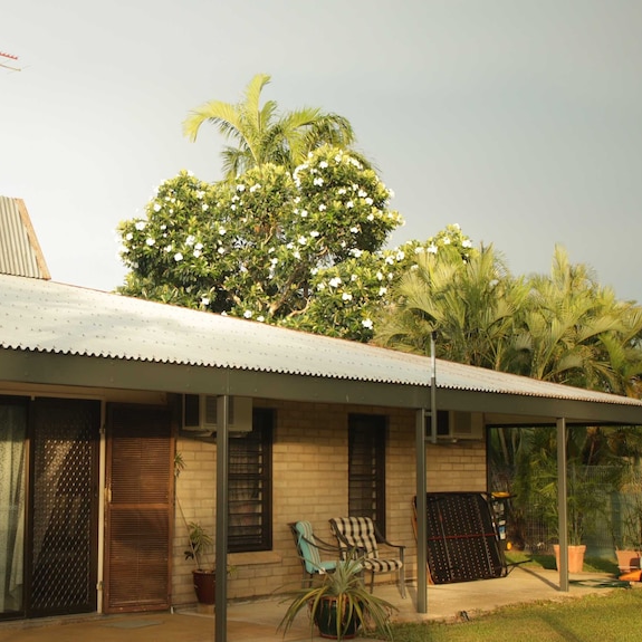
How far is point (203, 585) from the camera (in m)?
11.902
